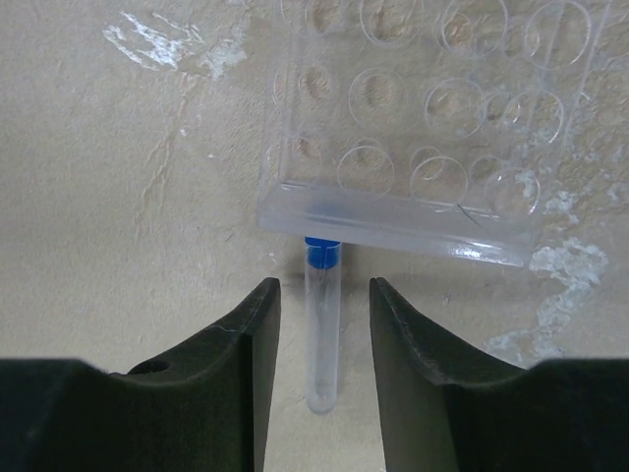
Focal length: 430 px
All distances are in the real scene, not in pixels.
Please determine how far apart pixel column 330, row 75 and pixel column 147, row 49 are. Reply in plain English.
Straight-line distance, pixel column 330, row 75 to pixel column 147, row 49: 5.9 cm.
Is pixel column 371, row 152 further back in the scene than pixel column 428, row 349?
Yep
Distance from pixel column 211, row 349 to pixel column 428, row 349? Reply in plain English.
Pixel column 428, row 349 and pixel column 211, row 349 are 4.3 cm apart.
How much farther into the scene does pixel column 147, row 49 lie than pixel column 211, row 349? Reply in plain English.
Along the depth axis, pixel column 147, row 49 lies beyond pixel column 211, row 349 by 5.3 cm.
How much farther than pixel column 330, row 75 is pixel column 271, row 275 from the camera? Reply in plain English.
Compared with pixel column 330, row 75, pixel column 271, row 275 is farther from the lens by 2.8 cm.
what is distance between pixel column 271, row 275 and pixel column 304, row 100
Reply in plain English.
Between pixel column 271, row 275 and pixel column 304, row 100, the distance is 6.4 cm.
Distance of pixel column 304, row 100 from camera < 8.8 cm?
Nope
